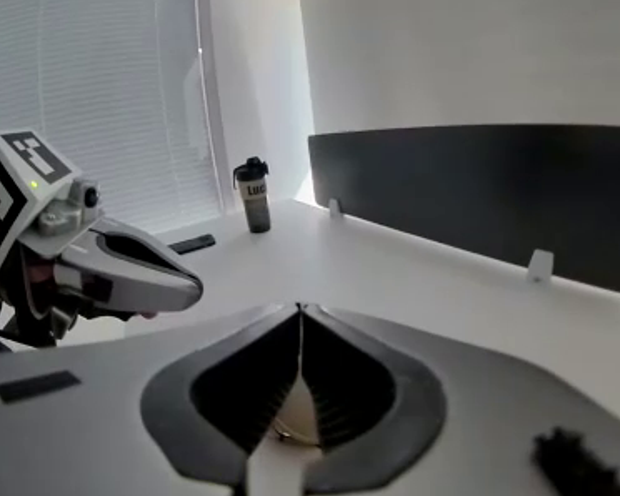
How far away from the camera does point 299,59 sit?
0.842 metres

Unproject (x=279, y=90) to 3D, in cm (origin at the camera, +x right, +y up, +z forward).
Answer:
(-12.4, 62.1, 86.2)

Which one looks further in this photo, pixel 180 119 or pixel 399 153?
pixel 180 119

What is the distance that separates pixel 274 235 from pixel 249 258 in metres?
0.125

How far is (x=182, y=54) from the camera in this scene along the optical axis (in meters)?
0.650

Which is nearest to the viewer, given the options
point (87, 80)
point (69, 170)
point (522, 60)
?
point (69, 170)

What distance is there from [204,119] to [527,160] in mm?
936

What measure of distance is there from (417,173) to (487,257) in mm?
209

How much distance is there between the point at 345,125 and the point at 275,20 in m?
0.548

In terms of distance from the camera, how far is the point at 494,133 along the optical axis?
318 mm

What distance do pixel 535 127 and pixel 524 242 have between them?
0.608 ft

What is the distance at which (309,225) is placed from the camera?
727mm

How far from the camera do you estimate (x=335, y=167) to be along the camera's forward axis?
2.207ft

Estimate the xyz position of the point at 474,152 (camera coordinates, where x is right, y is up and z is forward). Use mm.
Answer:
(280, 147, 359)

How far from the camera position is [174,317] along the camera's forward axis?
42.3 centimetres

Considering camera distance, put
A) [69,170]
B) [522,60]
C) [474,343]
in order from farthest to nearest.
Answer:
[522,60] → [474,343] → [69,170]

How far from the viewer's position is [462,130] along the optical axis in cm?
35.7

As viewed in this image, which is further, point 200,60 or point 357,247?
point 200,60

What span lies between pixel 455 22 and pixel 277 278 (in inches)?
28.35

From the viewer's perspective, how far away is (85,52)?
1.584ft

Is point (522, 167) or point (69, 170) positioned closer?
point (69, 170)

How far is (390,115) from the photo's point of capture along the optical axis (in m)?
0.655

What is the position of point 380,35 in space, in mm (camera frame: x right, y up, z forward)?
(219, 610, 552)
